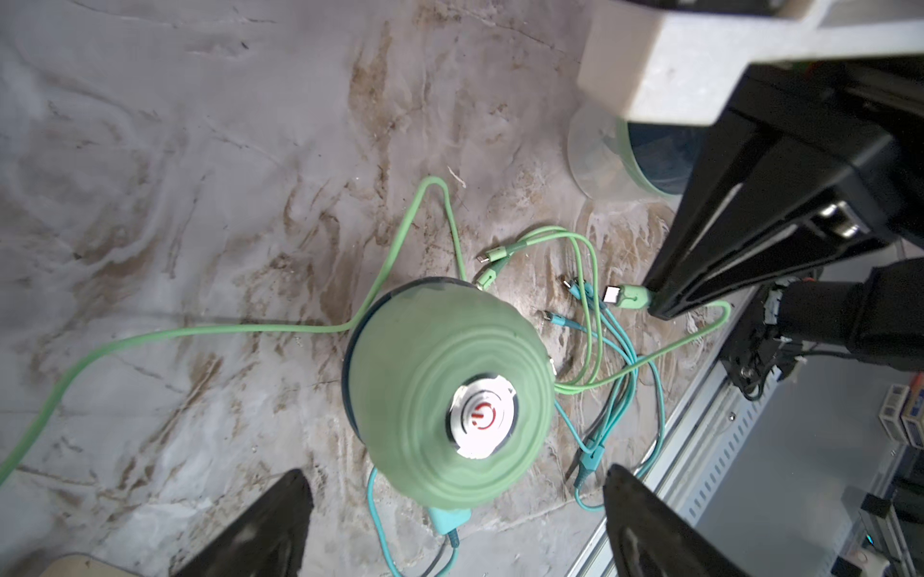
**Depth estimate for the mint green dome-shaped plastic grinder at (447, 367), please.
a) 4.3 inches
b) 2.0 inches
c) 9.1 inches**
a

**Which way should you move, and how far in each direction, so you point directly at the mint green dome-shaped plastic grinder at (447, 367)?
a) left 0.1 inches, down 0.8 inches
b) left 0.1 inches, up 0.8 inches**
b

